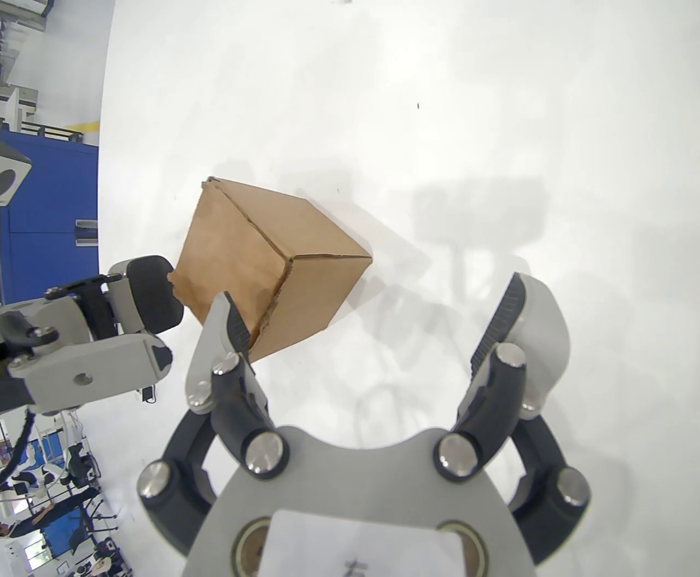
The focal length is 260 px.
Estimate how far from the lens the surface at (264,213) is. Approx. 0.147 m.
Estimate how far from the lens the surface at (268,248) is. Approx. 0.127 m.
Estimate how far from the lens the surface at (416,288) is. Approx. 0.177 m.
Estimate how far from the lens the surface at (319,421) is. Approx. 0.232 m.
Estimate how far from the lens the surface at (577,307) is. Approx. 0.135 m.
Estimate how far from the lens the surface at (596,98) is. Approx. 0.123 m.
